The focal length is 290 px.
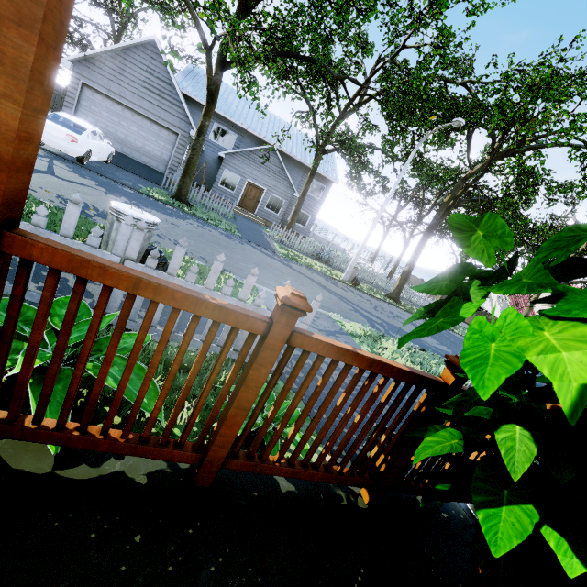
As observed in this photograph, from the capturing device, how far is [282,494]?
1.63 m

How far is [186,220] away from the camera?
11352 mm

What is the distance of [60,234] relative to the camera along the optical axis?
98.0 inches

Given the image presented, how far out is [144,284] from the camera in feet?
3.49

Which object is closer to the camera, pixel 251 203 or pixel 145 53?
pixel 145 53

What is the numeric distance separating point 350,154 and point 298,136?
1595 cm

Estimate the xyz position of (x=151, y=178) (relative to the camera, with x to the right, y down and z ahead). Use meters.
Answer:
(-7.90, -6.42, 16.36)

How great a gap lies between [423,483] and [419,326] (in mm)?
1474

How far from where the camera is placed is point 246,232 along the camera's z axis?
15.8 m

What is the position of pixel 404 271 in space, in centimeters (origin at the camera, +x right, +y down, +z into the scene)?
(699, -135, 1842)

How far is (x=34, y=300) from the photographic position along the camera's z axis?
261 centimetres

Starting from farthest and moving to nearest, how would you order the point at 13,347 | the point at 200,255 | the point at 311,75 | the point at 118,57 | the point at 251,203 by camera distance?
the point at 251,203
the point at 311,75
the point at 118,57
the point at 200,255
the point at 13,347

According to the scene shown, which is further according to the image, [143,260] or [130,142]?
[130,142]

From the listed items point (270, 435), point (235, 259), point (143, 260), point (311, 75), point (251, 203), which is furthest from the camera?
point (251, 203)

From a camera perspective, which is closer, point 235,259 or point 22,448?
point 22,448

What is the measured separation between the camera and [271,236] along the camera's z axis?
1855 centimetres

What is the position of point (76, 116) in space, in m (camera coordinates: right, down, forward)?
(-11.63, -9.52, 15.74)

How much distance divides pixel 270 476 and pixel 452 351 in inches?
498

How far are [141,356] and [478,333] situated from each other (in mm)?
2638

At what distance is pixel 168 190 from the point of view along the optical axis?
16438 millimetres

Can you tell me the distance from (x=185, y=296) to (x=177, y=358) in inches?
11.3

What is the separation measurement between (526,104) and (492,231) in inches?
518

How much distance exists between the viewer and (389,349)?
7312 millimetres
